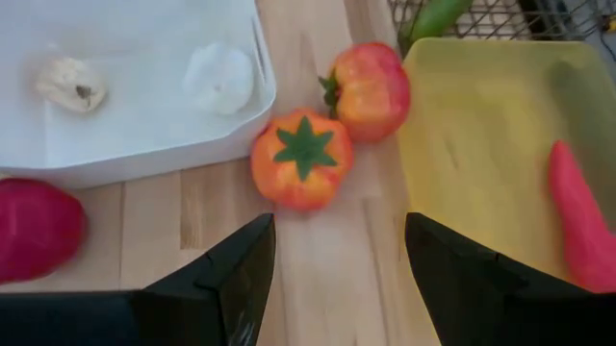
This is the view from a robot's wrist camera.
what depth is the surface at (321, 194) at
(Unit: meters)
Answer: 0.228
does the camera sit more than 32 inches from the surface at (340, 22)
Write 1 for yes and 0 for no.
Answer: 0
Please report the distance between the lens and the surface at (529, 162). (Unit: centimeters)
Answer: 31.6
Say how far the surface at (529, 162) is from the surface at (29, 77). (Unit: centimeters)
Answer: 46.5
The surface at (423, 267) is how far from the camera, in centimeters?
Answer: 9.1
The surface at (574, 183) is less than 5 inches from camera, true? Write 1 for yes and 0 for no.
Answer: 0
